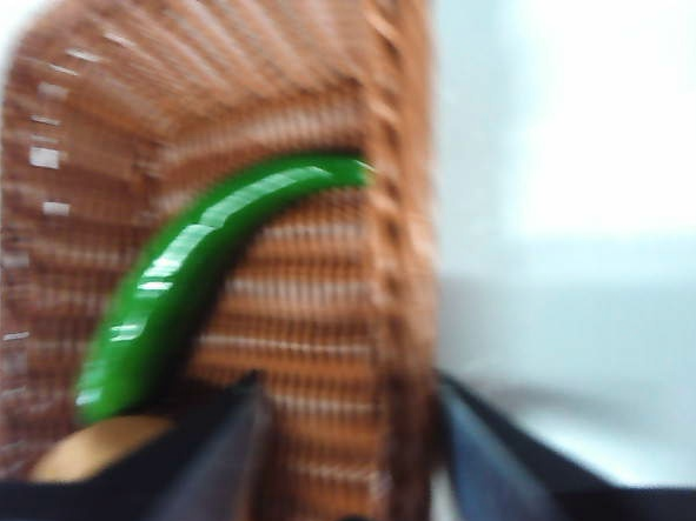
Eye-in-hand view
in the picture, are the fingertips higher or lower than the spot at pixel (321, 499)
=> Higher
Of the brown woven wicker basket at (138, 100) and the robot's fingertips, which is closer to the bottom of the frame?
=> The robot's fingertips
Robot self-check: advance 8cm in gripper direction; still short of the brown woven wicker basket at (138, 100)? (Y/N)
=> Y
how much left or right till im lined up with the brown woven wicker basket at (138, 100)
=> Left 3.7in
